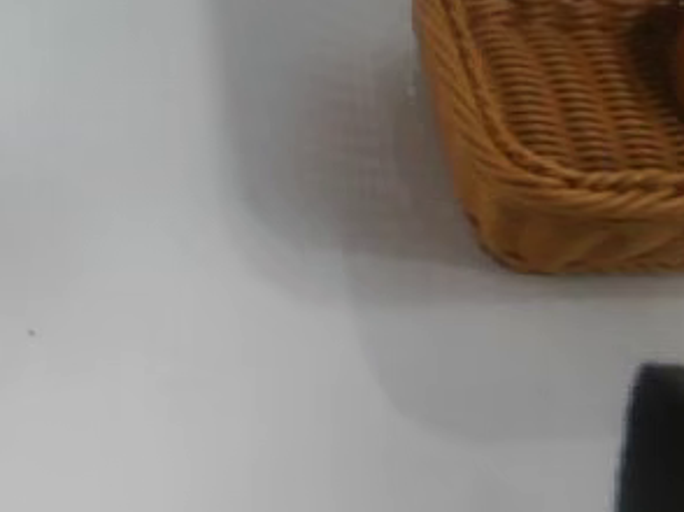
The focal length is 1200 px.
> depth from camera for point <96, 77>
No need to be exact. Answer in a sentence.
It's 493 millimetres away.
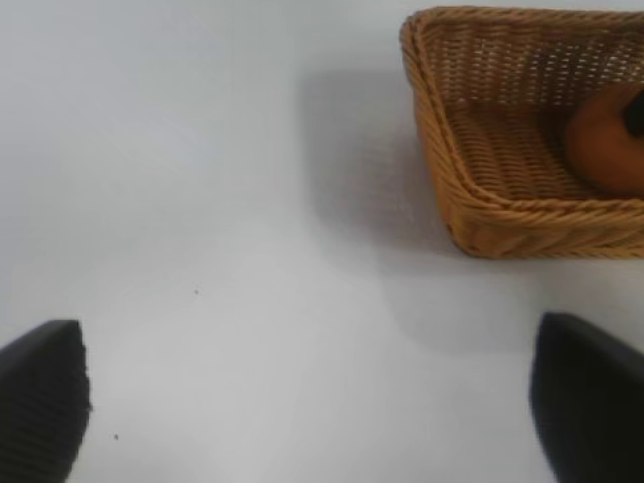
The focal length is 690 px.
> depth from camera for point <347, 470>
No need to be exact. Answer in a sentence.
It's 370 millimetres away.
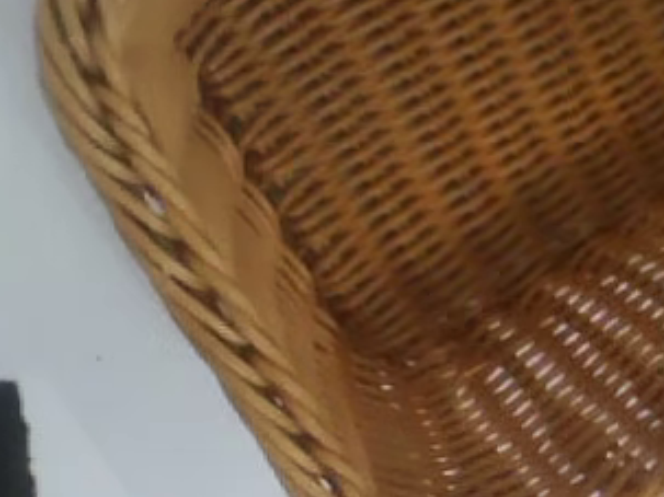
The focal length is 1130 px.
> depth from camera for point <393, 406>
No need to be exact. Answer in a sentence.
It's 319 millimetres away.
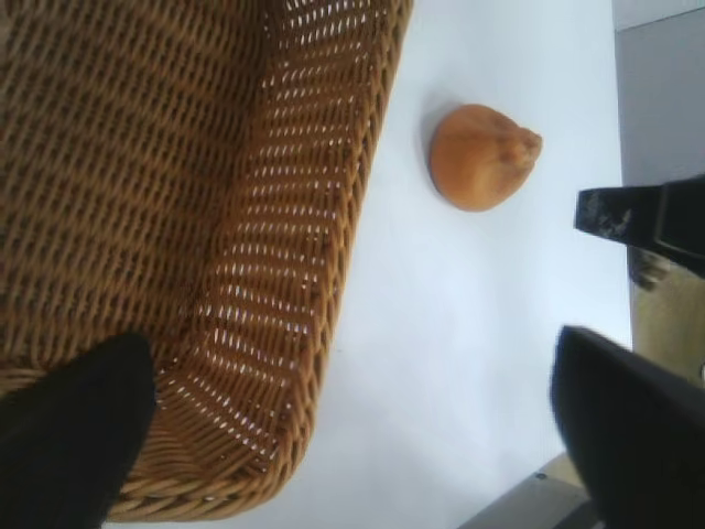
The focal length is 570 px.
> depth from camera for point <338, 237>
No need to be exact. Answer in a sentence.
It's 270 millimetres away.
